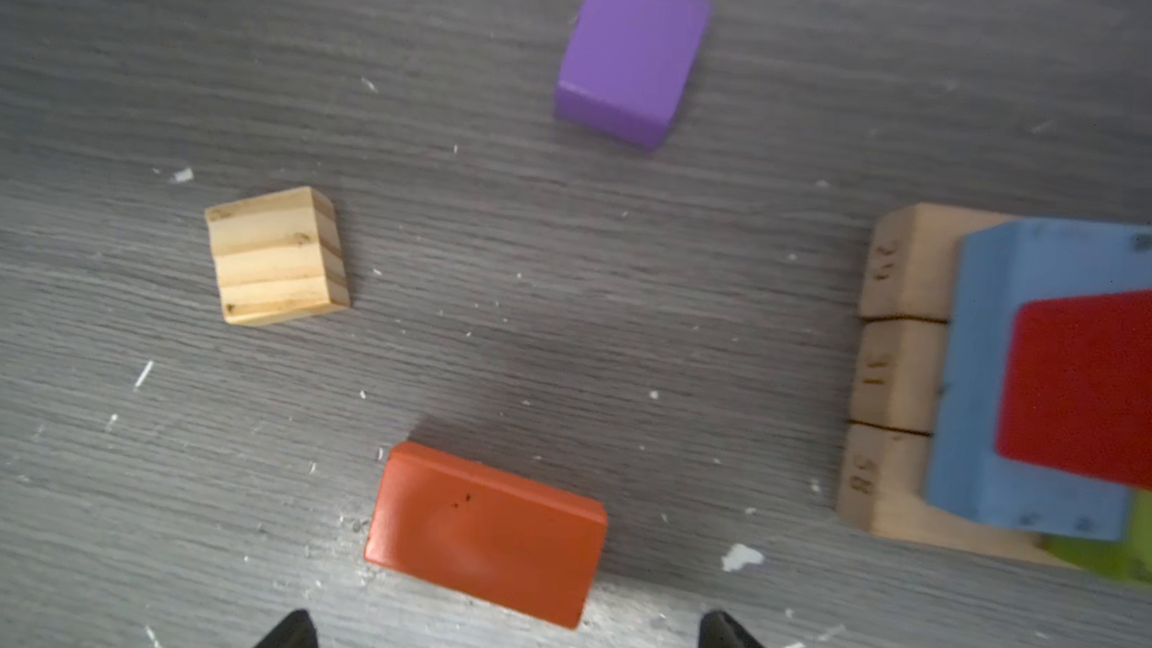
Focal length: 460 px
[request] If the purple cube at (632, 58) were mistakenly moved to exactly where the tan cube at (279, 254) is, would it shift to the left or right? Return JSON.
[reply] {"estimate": "left"}
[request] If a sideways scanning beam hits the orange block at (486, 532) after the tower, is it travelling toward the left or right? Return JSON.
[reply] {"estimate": "left"}
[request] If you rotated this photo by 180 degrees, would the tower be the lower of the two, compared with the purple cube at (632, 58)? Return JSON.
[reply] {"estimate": "no"}
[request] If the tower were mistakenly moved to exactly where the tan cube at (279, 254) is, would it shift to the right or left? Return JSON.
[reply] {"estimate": "left"}
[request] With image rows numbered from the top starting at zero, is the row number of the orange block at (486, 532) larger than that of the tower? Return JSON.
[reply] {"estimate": "yes"}
